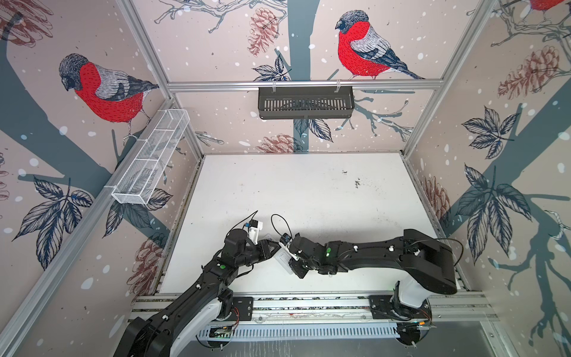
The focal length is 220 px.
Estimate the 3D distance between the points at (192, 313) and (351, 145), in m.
1.070
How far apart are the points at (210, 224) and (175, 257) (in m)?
0.180
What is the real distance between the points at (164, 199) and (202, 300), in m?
0.589
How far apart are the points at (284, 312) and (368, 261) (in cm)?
41.1
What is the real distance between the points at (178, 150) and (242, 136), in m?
0.333
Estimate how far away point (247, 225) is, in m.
0.782
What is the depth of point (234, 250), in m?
0.647
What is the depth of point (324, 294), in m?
0.787
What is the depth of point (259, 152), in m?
1.302
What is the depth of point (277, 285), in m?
0.800
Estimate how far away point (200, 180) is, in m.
1.149
